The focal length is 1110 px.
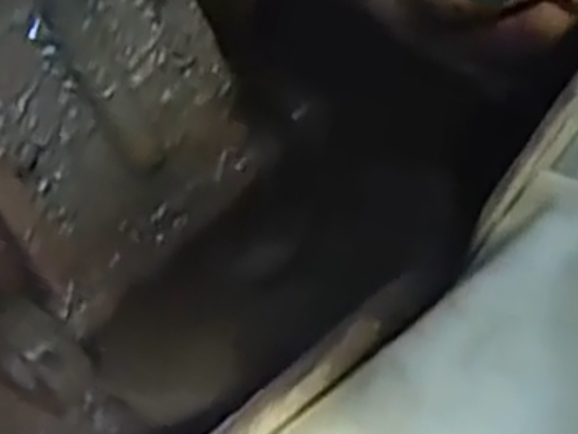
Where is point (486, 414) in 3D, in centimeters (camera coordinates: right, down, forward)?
(7.8, 7.8, 44.3)

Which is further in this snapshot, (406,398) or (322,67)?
(322,67)

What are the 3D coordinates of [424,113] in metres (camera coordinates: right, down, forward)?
(0.084, -0.064, 0.683)

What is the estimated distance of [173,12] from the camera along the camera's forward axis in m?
0.580

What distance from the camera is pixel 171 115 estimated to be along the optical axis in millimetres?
601

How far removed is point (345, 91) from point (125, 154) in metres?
0.168

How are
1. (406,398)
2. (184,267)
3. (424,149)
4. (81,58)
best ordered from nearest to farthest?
(406,398), (81,58), (184,267), (424,149)

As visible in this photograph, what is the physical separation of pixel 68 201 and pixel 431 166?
224 mm

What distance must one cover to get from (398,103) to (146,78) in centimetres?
17.5

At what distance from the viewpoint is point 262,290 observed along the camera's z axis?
1.853ft

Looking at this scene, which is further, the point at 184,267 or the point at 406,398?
the point at 184,267

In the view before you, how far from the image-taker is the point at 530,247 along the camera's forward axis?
0.479 m

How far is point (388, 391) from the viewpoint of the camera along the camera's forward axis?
439 mm

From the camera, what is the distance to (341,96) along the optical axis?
68.7 centimetres

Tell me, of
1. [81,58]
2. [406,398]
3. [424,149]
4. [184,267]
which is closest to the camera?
[406,398]

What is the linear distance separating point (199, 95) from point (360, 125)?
0.374 ft

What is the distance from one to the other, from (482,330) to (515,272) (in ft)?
0.107

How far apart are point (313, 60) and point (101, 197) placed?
173 mm

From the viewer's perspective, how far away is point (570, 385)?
1.490 ft

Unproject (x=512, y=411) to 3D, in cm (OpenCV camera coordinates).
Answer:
(9.0, 7.8, 44.6)

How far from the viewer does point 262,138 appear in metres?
0.638

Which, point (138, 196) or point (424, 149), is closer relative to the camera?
point (138, 196)

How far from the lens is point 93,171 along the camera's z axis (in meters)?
0.577
